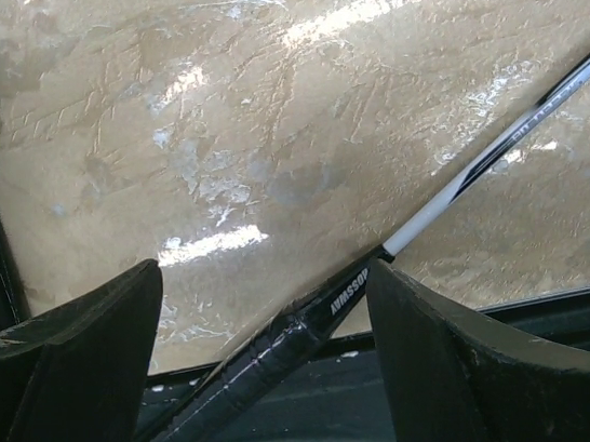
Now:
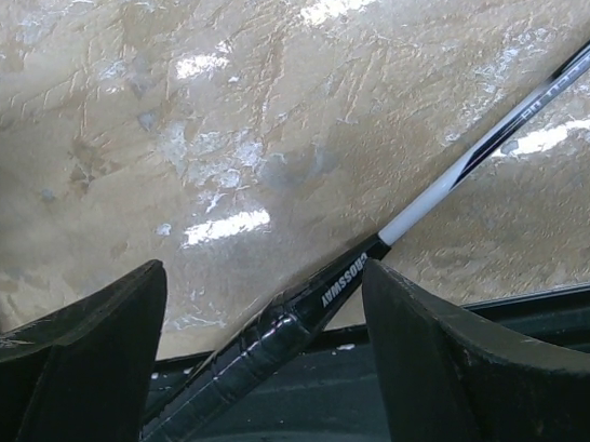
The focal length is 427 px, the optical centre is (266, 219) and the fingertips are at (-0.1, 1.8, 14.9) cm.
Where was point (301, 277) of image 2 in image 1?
[308, 287]
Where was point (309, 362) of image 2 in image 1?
[315, 370]
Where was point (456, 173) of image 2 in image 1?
[454, 189]
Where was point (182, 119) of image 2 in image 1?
[195, 137]
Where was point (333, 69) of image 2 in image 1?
[340, 93]
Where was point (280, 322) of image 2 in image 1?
[291, 330]
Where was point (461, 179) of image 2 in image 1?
[459, 194]
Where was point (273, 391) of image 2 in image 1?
[279, 400]
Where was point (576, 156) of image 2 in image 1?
[559, 173]
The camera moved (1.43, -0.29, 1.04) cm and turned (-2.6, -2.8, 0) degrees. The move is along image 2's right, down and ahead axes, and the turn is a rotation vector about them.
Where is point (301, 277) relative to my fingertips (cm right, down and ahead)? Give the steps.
In image 1: (308, 287)
Lens distortion: small
With the camera's turn undone = (308, 287) rotated by (2.6, 2.8, 0) degrees = (329, 268)
Parallax in x = 329 − 301 = 28 px
Pixels from centre = 329 − 266 = 63 px
Depth = (focal length × move right − pixels from centre × move ahead) ÷ parallax = (427 × 1.43 − 63 × 1.04) ÷ 28 = (610.61 − 65.52) ÷ 28 = 545.09 ÷ 28 = 19.5 cm
Right of the camera = (x − centre x) × depth ÷ focal length = (301 − 266) × 19.5 ÷ 427 = 1.6 cm
Down from the camera = (y − centre y) × depth ÷ focal length = (277 − 219) × 19.5 ÷ 427 = 2.6 cm
From the fingertips = (right, down, depth) − fingertips = (1.6, 2.6, 19.5) − (-0.1, 1.8, 14.9) = (1.7, 0.8, 4.6) cm
Between the fingers? no
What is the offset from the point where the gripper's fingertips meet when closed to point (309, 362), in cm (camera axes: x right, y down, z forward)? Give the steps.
In image 1: (315, 370)
Lens distortion: small
With the camera's turn undone = (315, 370) rotated by (2.6, 2.8, 0) degrees = (335, 349)
Parallax in x = 335 − 309 = 26 px
Pixels from centre = 335 − 266 = 69 px
Depth = (focal length × move right − pixels from centre × move ahead) ÷ parallax = (427 × 1.43 − 69 × 1.04) ÷ 26 = (610.61 − 71.76) ÷ 26 = 538.85 ÷ 26 = 20.7 cm
Right of the camera = (x − centre x) × depth ÷ focal length = (309 − 266) × 20.7 ÷ 427 = 2.1 cm
Down from the camera = (y − centre y) × depth ÷ focal length = (362 − 219) × 20.7 ÷ 427 = 6.9 cm
From the fingertips = (right, down, depth) − fingertips = (2.1, 6.9, 20.7) − (-0.1, 1.8, 14.9) = (2.2, 5.1, 5.8) cm
Between the fingers? no
